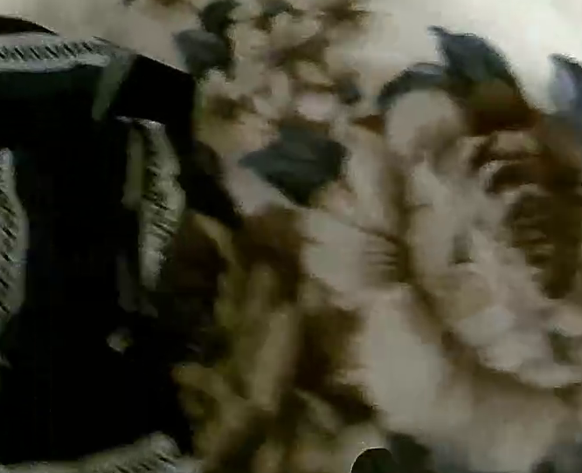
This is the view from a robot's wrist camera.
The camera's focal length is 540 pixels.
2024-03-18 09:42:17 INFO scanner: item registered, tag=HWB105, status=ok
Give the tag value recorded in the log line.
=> HWB105
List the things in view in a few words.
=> Black item with patterned white trim, floral fabric
How far off is pixel 448,32 from whoever took this picture, in meters?
=> 0.291 m
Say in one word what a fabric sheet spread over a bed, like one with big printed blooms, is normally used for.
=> Covering
I'd like the distance from the camera to the floral bedspread at 482,260. Answer in meters.
=> 0.275 m
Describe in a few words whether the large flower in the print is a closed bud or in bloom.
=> In full bloom
